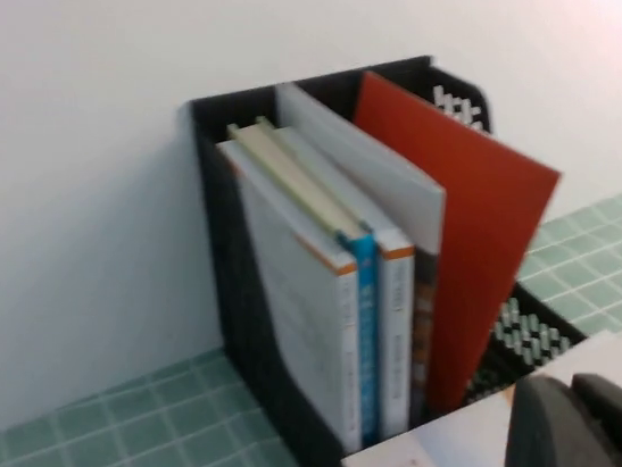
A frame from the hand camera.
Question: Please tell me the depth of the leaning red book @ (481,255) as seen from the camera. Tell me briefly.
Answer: 537 mm or so.

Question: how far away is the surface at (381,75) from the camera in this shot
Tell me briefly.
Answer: I'd estimate 655 mm.

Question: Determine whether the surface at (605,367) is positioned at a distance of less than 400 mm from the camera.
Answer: no

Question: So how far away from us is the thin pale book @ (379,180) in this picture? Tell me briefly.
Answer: Looks like 476 mm.

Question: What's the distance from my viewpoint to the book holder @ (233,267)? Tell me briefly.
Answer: It's about 608 mm away.

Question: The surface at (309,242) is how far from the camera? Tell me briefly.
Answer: Depth: 434 mm.

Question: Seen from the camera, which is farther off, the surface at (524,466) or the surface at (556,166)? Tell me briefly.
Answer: I'd go with the surface at (556,166).

